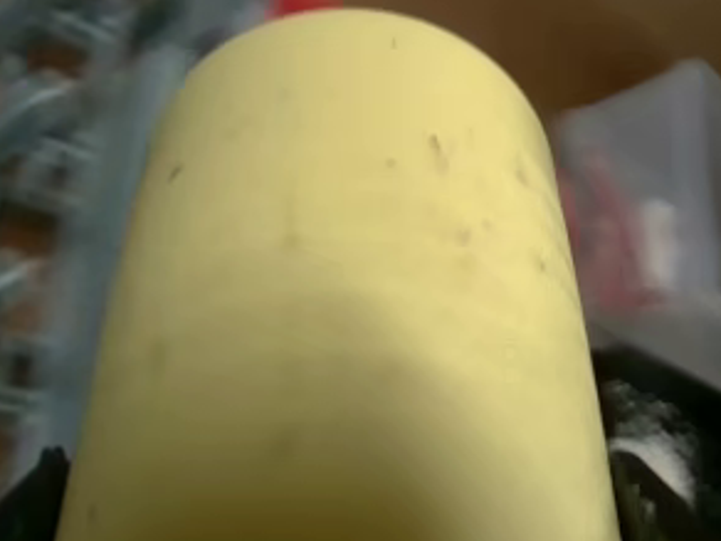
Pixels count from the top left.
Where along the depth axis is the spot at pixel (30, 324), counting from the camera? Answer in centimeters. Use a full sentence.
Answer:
The spot at pixel (30, 324) has a depth from the camera of 28.0 centimeters.
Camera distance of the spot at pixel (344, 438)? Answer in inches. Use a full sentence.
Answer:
The spot at pixel (344, 438) lies at roughly 3.1 inches from the camera.
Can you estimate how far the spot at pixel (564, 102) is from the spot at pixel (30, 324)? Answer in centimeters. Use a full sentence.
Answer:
From the spot at pixel (30, 324) to the spot at pixel (564, 102) it is 46.3 centimeters.
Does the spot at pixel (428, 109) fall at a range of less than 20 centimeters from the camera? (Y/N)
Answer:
Y.
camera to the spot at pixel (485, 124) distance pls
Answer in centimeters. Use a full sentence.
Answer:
The distance between the lens and the spot at pixel (485, 124) is 10.8 centimeters.
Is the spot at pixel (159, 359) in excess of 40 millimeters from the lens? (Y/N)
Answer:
Y.
